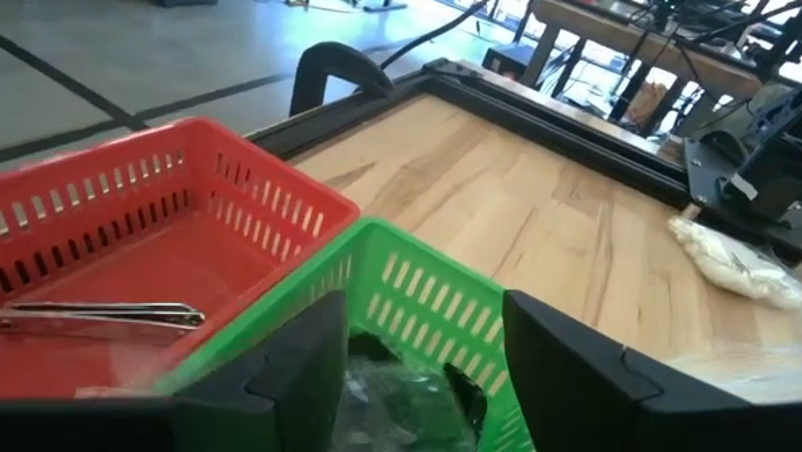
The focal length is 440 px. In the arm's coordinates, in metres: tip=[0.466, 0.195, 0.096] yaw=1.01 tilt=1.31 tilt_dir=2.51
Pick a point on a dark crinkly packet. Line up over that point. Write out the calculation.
Dark crinkly packet: pixel (396, 403)
Spot straight below the gripper: (376, 442)
Gap right in the image ≈ 0.009 m
Gap up in the image ≈ 0.018 m
Image right, in the arm's axes = (cos(yaw), sin(yaw)) = (cos(1.01), sin(1.01)) = (0.532, 0.847)
Image up, in the arm's axes = (-sin(yaw), cos(yaw)) = (-0.847, 0.532)
Move = gap right · image right + gap up · image up = 0.009 · (0.532, 0.847) + 0.018 · (-0.847, 0.532) = (-0.010, 0.017) m
Goal = tip + move = (0.466, 0.195) + (-0.010, 0.017) = (0.456, 0.212) m
Length of the move = √((-0.010)² + 0.017²) = 0.01972 m
Lined up before the move (within 0.02 m)? 0.01972 < 0.02, so yes
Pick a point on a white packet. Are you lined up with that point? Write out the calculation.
White packet: pixel (729, 257)
Spot straight below the gripper: (376, 442)
Gap right in the image ≈ 0.284 m
Gap up in the image ≈ 0.188 m
Image right, in the arm's axes = (cos(yaw), sin(yaw)) = (cos(1.01), sin(1.01)) = (0.532, 0.847)
Image up, in the arm's axes = (-sin(yaw), cos(yaw)) = (-0.847, 0.532)
Move = gap right · image right + gap up · image up = 0.284 · (0.532, 0.847) + 0.188 · (-0.847, 0.532) = (-0.008, 0.341) m
Goal = tip + move = (0.466, 0.195) + (-0.008, 0.341) = (0.458, 0.536) m
Length of the move = √((-0.008)² + 0.341²) = 0.341 m
Lined up (within 0.02 m)? 0.341 ≥ 0.02, so no
